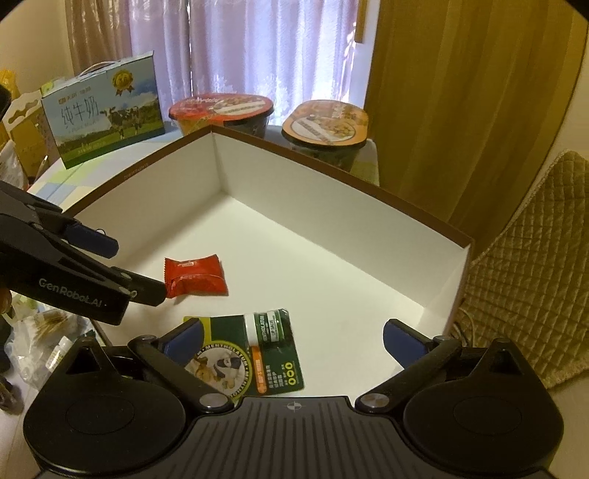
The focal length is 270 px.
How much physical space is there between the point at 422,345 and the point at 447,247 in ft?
0.532

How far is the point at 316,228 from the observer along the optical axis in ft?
1.058

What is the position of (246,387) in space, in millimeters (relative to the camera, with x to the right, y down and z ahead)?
(-42, 120, 227)

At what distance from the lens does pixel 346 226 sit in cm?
28.8

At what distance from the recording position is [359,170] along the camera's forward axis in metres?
0.451

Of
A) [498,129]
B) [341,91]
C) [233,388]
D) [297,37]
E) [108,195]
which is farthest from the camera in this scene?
[341,91]

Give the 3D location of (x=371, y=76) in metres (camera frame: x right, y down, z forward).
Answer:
(0.153, -0.350, 0.441)

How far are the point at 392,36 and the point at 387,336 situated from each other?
52.6 centimetres

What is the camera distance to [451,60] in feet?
1.201

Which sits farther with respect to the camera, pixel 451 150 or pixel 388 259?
pixel 451 150

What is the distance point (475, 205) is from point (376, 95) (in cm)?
39.5

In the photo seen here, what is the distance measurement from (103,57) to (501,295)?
224.6 cm

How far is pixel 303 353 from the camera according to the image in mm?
253

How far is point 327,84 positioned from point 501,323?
1201 mm

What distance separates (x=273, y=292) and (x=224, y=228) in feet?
0.390

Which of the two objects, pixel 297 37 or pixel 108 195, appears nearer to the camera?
pixel 108 195

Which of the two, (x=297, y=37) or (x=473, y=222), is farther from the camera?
(x=297, y=37)

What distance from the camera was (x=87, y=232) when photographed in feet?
0.586

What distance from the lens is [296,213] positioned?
0.328m

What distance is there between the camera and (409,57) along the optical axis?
0.390 metres

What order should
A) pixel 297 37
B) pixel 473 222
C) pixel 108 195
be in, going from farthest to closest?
pixel 297 37 → pixel 473 222 → pixel 108 195

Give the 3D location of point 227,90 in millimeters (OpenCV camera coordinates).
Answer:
(-347, -873, 1247)

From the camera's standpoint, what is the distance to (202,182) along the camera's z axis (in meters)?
0.363
